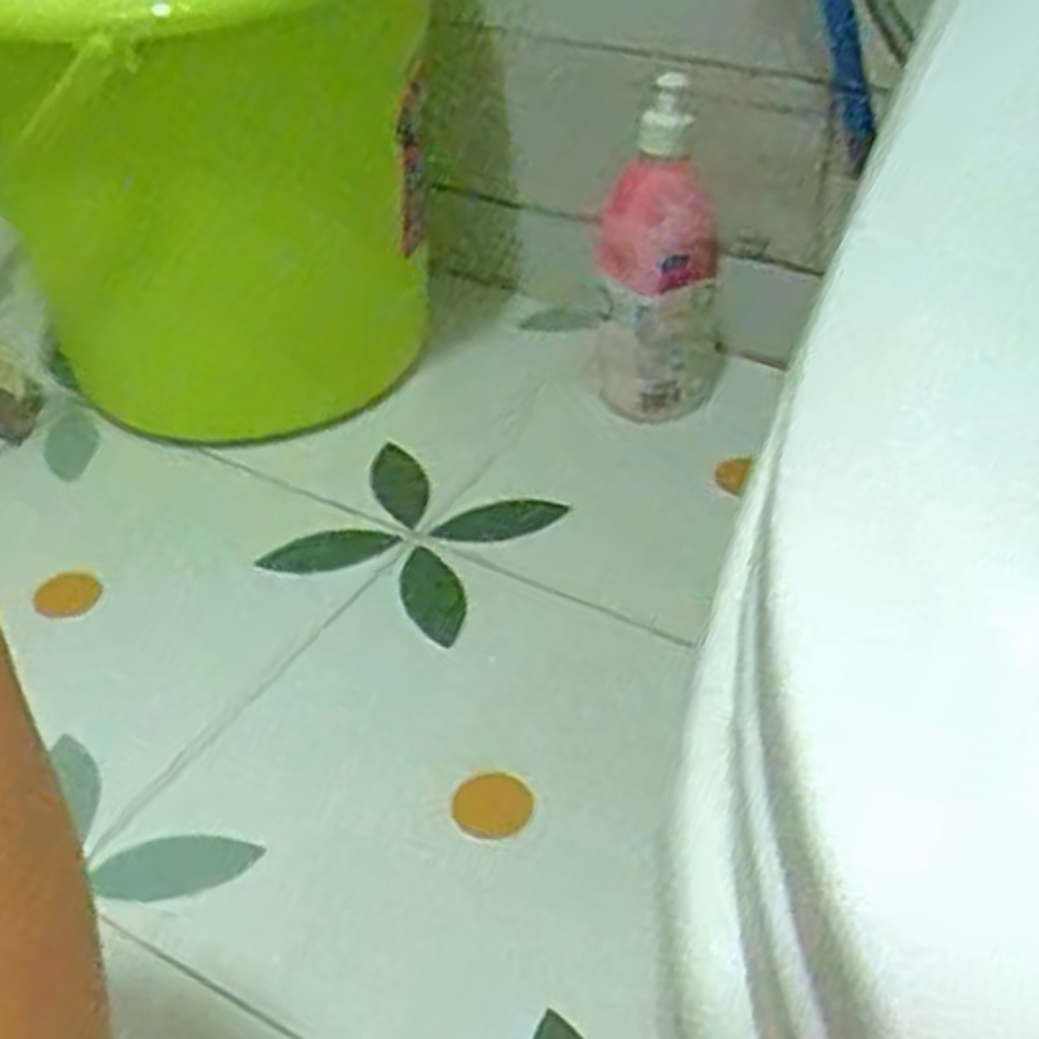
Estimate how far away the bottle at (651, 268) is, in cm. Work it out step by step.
Edge pixels: (657, 76), (664, 422)
True size ≈ 22.0 cm
Size in pixels = √((664 − 657)² + (422 − 76)²) = 346 px
Focal length ≈ 1320 px
Depth = focal length × true size ÷ size in pixels = 1320 × 22.0 ÷ 346 = 83.9 cm
